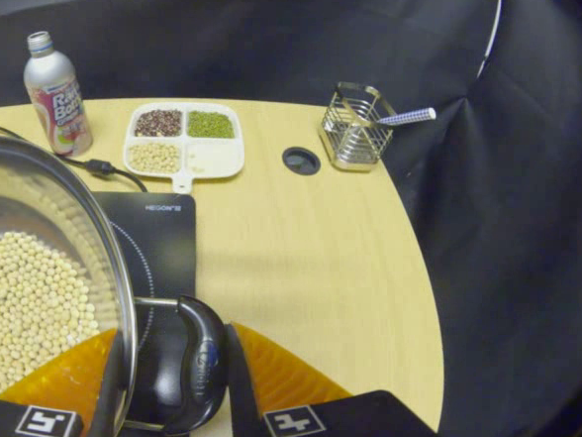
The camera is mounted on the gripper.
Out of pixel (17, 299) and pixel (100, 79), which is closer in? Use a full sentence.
Of pixel (17, 299) and pixel (100, 79), nearest the camera position is pixel (17, 299).
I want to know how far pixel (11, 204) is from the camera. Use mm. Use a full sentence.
Pixel (11, 204) appears at a camera distance of 163 mm.
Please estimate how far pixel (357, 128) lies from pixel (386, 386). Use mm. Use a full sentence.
The Euclidean distance from pixel (357, 128) to pixel (386, 386) measures 334 mm.
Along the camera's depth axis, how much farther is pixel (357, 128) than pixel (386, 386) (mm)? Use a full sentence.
The additional distance from the camera to pixel (357, 128), beyond pixel (386, 386), is 94 mm.
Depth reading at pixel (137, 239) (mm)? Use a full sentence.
The scene depth at pixel (137, 239) is 257 mm.
